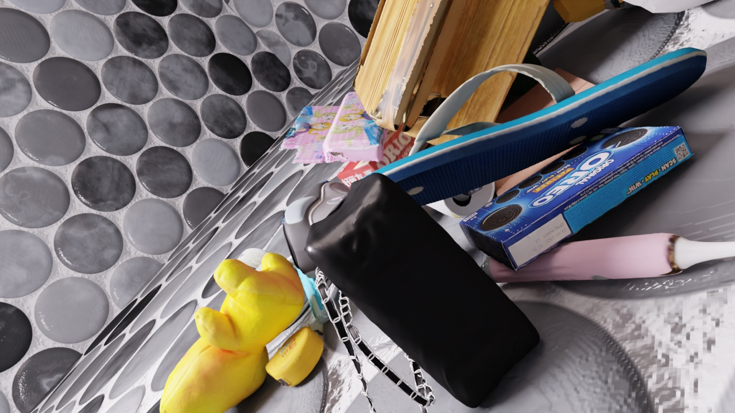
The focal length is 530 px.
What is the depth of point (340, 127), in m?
0.79
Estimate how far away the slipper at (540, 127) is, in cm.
43.7
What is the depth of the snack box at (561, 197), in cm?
38.8
